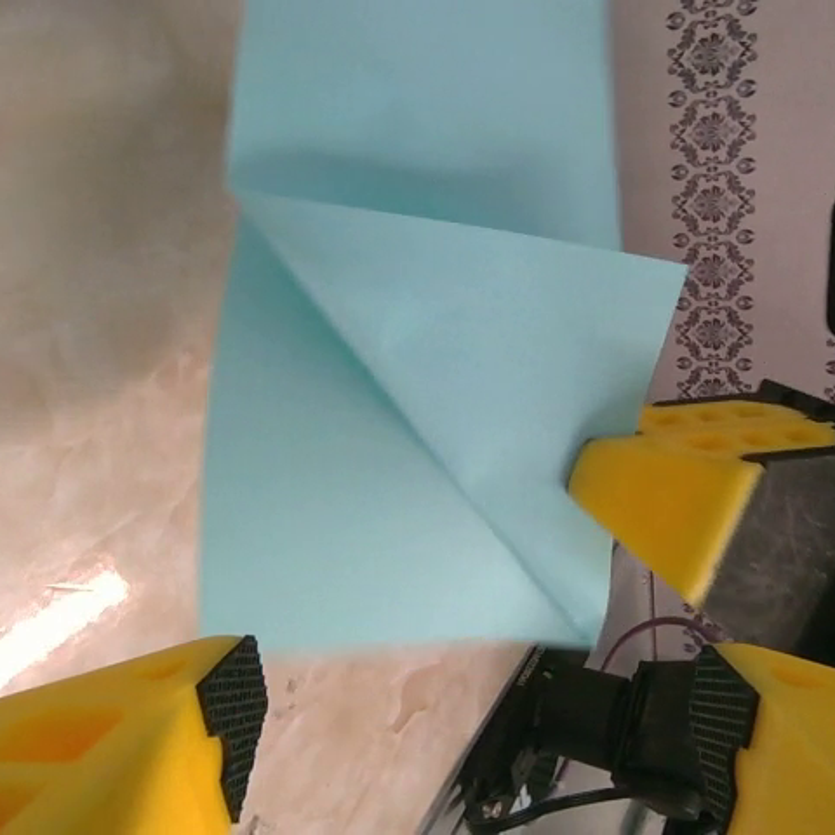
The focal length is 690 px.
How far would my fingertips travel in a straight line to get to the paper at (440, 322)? I'd put it at 76 millimeters.
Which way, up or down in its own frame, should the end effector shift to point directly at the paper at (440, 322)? The gripper should go up.
